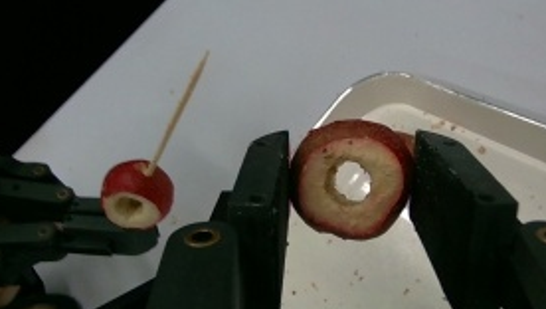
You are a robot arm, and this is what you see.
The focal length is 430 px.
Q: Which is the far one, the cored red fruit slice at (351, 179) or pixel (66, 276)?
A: pixel (66, 276)
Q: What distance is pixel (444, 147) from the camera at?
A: 0.085 m
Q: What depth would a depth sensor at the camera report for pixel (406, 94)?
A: 0.221 m
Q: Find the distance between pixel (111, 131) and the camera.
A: 0.401 m
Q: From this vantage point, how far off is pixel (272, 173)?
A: 0.081 m
